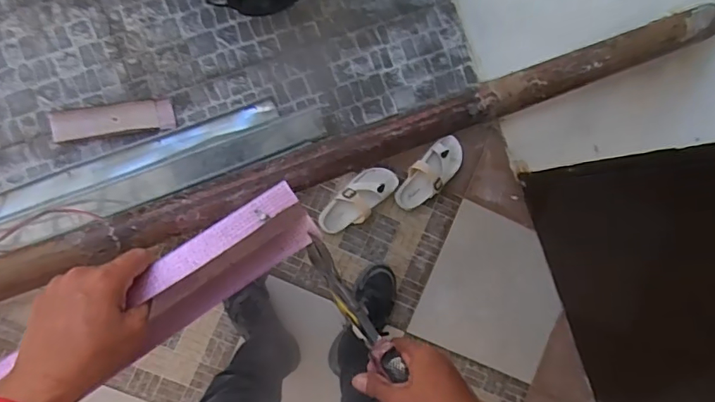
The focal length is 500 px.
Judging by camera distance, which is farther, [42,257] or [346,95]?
[346,95]

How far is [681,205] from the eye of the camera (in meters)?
1.086

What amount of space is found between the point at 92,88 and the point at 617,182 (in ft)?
4.349

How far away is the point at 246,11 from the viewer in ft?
3.906

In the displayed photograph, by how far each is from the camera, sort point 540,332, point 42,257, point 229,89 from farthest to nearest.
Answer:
point 540,332
point 229,89
point 42,257

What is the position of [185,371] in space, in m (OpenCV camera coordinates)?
(-0.448, 0.444, 1.292)

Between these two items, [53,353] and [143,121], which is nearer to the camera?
[53,353]

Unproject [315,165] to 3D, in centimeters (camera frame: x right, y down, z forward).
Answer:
(-4.8, -4.1, 57.2)

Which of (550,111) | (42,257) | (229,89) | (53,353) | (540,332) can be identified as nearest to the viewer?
(53,353)

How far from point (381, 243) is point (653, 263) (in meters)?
0.675

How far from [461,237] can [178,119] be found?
82.5 cm

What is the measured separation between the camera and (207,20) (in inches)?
51.09

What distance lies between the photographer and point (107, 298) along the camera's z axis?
38.3 cm

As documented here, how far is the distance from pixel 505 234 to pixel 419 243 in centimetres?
25.1

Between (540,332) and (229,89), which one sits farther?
(540,332)

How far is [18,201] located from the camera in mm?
1246

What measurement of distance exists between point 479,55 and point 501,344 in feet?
2.692

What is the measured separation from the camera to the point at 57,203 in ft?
3.958

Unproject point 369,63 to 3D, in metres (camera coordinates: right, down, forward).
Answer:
(0.034, -0.375, 1.354)

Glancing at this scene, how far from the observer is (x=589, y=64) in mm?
630

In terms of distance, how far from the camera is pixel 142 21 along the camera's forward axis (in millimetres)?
1288

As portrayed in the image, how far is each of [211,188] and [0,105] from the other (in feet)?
3.273

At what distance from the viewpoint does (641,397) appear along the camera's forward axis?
133.7 centimetres
